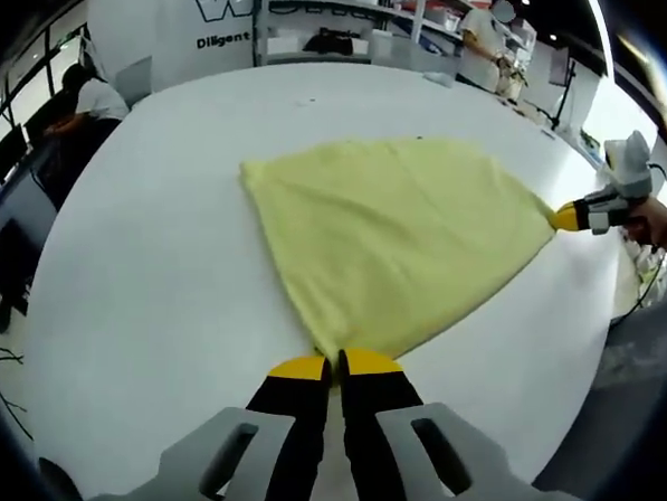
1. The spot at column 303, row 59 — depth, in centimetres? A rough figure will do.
roughly 151 centimetres
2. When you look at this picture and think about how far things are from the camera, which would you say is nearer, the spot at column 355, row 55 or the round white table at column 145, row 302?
the round white table at column 145, row 302
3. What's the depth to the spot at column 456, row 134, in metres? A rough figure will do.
roughly 0.35 metres
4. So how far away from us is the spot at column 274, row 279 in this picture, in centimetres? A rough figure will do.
roughly 15 centimetres
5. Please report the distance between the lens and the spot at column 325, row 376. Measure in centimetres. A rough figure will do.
roughly 9 centimetres
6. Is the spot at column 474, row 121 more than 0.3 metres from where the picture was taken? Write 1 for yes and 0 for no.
1
